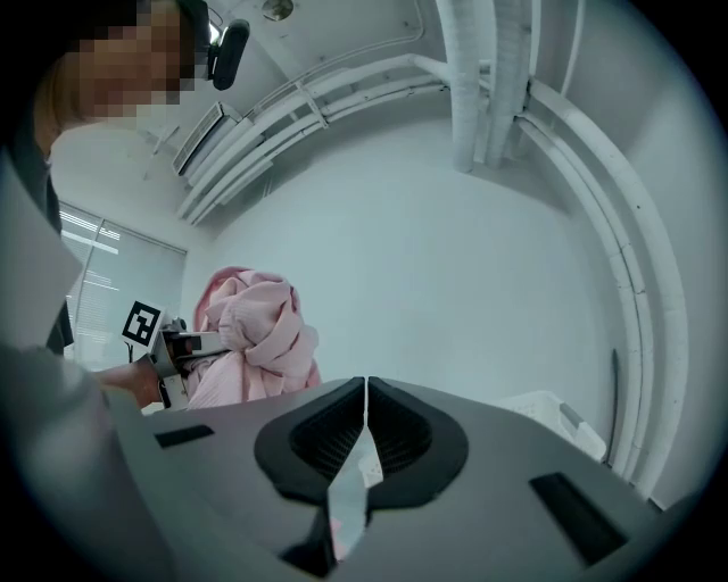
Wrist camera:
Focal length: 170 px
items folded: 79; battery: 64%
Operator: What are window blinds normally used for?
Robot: They are used to control light and give privacy.
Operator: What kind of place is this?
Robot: It is an indoor room with plain pale walls and white pipes running along them.
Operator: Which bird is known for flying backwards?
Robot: The hummingbird
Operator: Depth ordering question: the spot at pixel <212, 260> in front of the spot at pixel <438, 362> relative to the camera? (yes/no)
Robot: no
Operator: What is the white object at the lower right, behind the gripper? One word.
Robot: Basket
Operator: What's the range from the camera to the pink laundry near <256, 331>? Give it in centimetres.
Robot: about 18.8 centimetres
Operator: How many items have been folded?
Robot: 79 items
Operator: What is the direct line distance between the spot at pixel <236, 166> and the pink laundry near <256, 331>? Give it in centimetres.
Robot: about 183.5 centimetres
